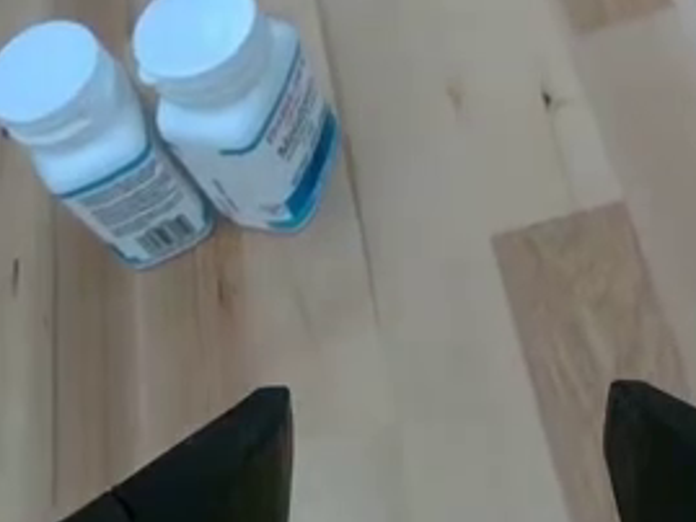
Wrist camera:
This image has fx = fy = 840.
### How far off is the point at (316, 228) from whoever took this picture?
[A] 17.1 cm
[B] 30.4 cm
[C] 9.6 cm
[B]

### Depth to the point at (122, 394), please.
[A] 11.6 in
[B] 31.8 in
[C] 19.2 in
[A]

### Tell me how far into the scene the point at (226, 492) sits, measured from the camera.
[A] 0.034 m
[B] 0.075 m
[B]

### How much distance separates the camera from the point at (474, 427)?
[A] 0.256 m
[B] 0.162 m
[A]

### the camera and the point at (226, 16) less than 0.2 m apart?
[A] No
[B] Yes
[A]

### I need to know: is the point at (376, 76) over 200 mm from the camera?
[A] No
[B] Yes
[B]

